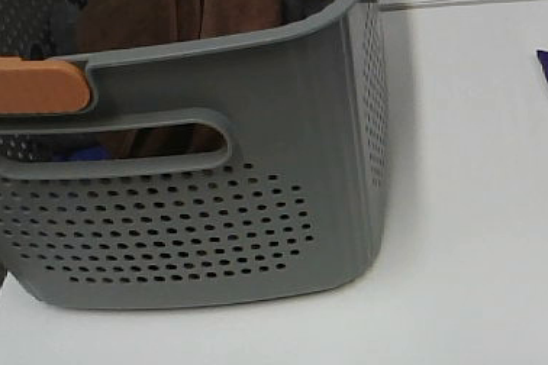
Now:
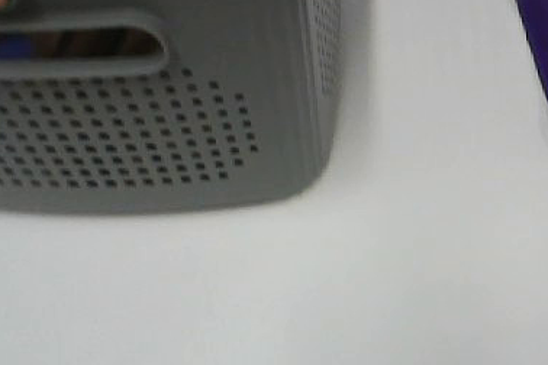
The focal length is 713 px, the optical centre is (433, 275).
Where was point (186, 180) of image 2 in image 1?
[246, 271]
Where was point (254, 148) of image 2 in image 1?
[309, 238]
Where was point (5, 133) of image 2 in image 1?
[82, 232]
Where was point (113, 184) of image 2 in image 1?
[179, 278]
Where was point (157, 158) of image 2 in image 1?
[220, 251]
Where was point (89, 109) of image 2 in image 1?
[159, 205]
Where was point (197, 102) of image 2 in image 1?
[258, 194]
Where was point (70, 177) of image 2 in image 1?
[139, 273]
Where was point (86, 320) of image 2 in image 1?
out of view
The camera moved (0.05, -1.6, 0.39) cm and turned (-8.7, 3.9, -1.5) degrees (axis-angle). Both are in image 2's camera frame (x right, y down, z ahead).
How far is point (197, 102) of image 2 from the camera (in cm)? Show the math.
Match in image 1: (258, 194)
Lens distortion: small
Without the rotation = (258, 194) rotated by (8.7, -3.9, 1.5) degrees = (203, 73)
Disparity in y = 73 − 102 = -29 px
Pixels from centre = 73 − 275 = -202 px
Depth = (focal length × move down − pixels from centre × move ahead) / disparity = (713 × (-1.6) − (-202) × 0.39) / (-29) = (-1140.8 − (-78.78)) / (-29) = -1062.02 / (-29) = 36.6 cm
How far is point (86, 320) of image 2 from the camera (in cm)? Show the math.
Match in image 1: out of view, so can't triangulate
Depth ≈ 39.5 cm
